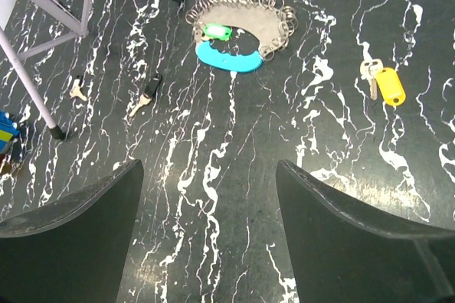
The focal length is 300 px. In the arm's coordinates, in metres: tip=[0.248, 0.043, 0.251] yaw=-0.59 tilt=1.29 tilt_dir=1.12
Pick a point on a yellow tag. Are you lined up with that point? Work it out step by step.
Yellow tag: at (384, 82)
Where the gripper would land if lowered vertically: (297, 215)
Error right in the image ≈ 0.118 m
Error up in the image ≈ 0.147 m
Image right, in the arm's axes = (cos(yaw), sin(yaw)) = (cos(-0.59), sin(-0.59)) = (0.831, -0.556)
Image up, in the arm's axes = (-sin(yaw), cos(yaw)) = (0.556, 0.831)
Move = error right × image right + error up × image up = 0.118 × (0.831, -0.556) + 0.147 × (0.556, 0.831) = (0.180, 0.057) m
Goal = tip + move = (0.248, 0.043) + (0.180, 0.057) = (0.428, 0.100) m
Length of the move = √(0.180² + 0.057²) = 0.189 m
Lined up (within 0.02 m)? 0.189 ≥ 0.02, so no
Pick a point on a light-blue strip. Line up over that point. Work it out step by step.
Light-blue strip: at (229, 59)
Where the gripper would land if lowered vertically: (297, 215)
Error right in the image ≈ -0.077 m
Error up in the image ≈ 0.235 m
Image right, in the arm's axes = (cos(yaw), sin(yaw)) = (cos(-0.59), sin(-0.59)) = (0.831, -0.556)
Image up, in the arm's axes = (-sin(yaw), cos(yaw)) = (0.556, 0.831)
Move = error right × image right + error up × image up = -0.077 × (0.831, -0.556) + 0.235 × (0.556, 0.831) = (0.067, 0.238) m
Goal = tip + move = (0.248, 0.043) + (0.067, 0.238) = (0.315, 0.281) m
Length of the move = √(0.067² + 0.238²) = 0.247 m
Lined up before moving (within 0.02 m)? 0.247 ≥ 0.02, so no
